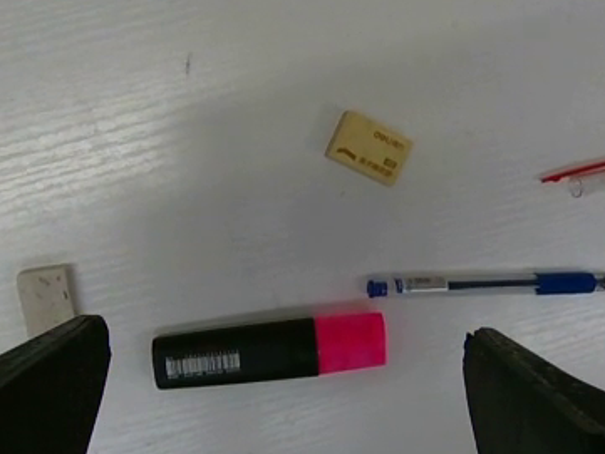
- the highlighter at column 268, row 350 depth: 29 centimeters
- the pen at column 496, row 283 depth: 32 centimeters
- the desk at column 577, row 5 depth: 31 centimeters
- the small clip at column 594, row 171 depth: 32 centimeters
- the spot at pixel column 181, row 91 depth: 29 centimeters
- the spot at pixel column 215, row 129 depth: 29 centimeters
